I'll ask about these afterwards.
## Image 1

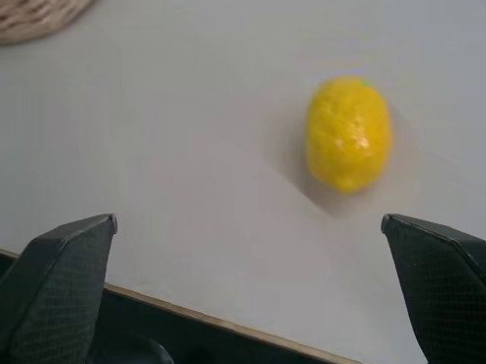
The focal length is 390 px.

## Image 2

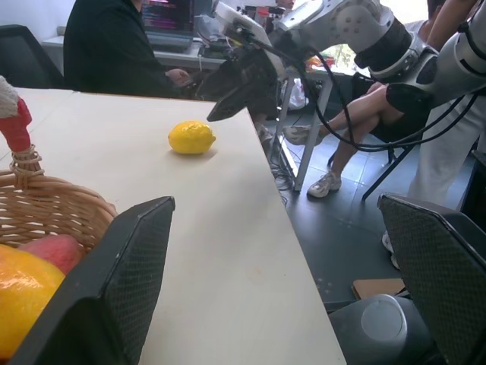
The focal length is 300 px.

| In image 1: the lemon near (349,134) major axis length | 3 inches. |
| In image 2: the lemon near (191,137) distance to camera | 18 inches. |
